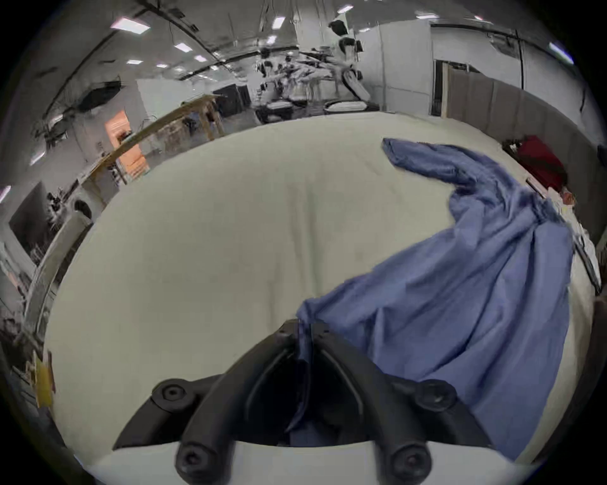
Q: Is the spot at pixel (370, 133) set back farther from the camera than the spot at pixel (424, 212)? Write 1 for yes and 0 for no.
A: 1
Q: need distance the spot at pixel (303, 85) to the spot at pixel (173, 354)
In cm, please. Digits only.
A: 494.9
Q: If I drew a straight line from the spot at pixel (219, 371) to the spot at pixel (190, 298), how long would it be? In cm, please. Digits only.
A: 7.8
